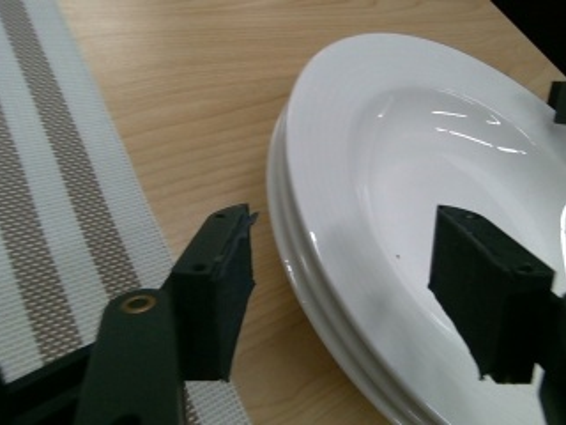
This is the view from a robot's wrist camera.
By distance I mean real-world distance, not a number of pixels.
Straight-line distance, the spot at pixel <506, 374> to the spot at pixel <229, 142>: 6.1in.
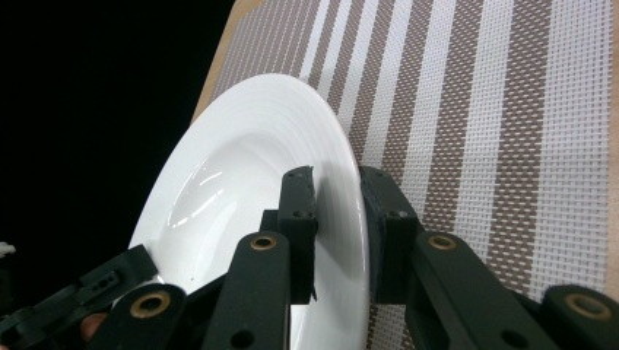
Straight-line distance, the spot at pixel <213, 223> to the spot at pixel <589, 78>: 7.6in.
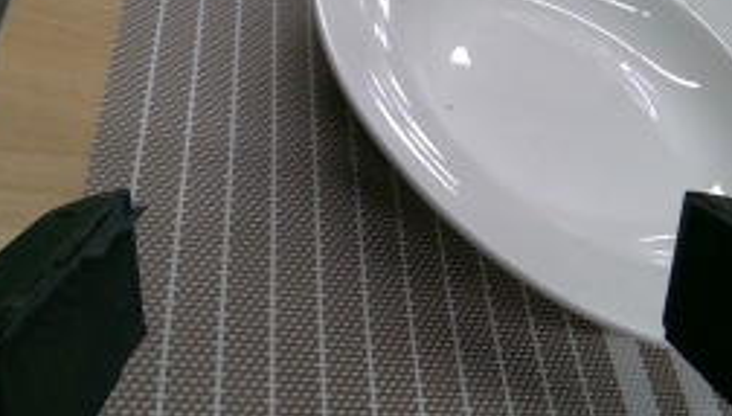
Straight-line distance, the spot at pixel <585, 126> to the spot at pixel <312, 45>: 4.3in.
